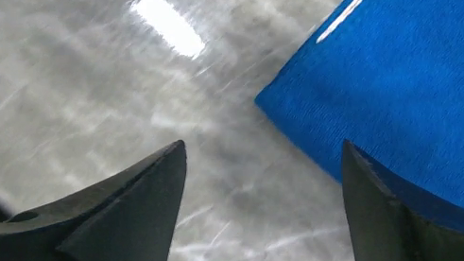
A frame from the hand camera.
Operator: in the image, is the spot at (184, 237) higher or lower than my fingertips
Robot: Lower
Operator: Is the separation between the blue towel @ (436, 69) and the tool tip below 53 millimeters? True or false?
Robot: False
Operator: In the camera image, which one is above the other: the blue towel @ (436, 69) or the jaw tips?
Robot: The blue towel @ (436, 69)
